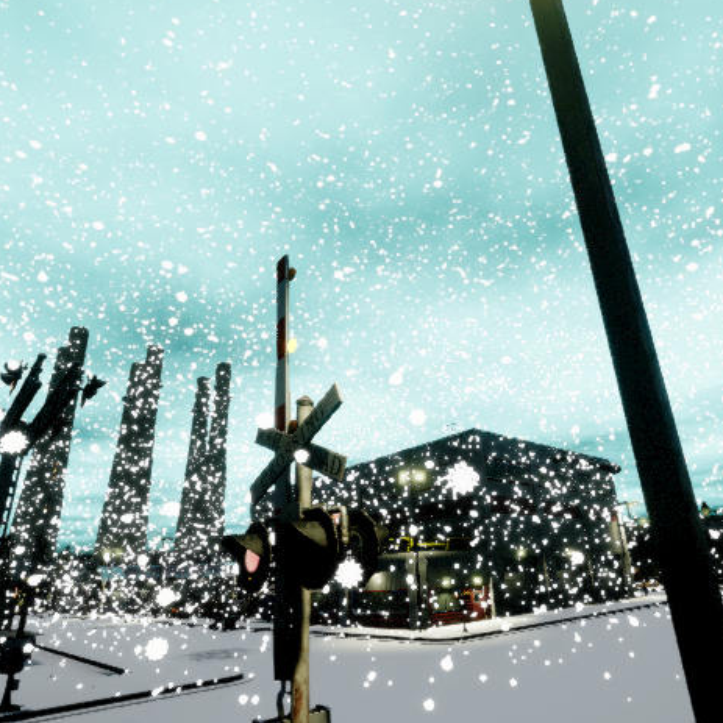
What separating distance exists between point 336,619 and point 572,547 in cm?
2366

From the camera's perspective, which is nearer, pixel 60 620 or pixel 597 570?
pixel 597 570

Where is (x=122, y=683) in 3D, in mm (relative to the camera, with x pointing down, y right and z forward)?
(12435, -9075, 19450)

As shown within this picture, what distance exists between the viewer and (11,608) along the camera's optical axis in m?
40.4

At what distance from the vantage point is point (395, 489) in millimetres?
48952

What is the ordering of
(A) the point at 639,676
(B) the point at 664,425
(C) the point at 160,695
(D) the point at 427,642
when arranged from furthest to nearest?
(D) the point at 427,642
(C) the point at 160,695
(A) the point at 639,676
(B) the point at 664,425

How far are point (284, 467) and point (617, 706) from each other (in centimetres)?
1299

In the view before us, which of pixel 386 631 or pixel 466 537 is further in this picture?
pixel 466 537

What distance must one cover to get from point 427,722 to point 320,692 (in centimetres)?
566

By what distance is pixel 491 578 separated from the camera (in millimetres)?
37640

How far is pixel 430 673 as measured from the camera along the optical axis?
1859cm

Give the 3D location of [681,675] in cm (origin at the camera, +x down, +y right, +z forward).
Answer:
(1046, 1064, 1543)

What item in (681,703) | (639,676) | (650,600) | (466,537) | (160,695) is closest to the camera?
(681,703)

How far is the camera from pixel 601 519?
51.7 m

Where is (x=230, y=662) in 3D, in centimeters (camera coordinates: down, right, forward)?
(1506, -640, 2478)

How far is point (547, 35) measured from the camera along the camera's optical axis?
366cm

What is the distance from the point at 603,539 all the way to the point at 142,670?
149 feet

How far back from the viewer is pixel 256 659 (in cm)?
2526

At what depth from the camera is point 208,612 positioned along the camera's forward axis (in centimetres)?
5526

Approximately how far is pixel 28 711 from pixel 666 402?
67.1 ft

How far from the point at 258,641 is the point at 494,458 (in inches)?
923

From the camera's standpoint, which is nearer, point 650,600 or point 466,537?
point 466,537

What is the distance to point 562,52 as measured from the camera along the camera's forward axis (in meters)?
3.50
